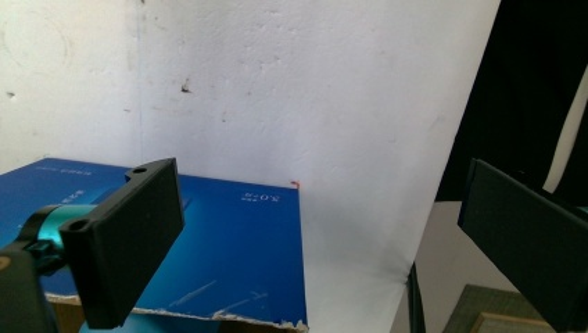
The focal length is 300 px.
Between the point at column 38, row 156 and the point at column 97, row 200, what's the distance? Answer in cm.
12.0cm
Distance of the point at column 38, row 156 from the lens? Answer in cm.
28.5cm
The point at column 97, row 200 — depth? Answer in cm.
22.5cm
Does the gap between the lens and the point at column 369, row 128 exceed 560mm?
No
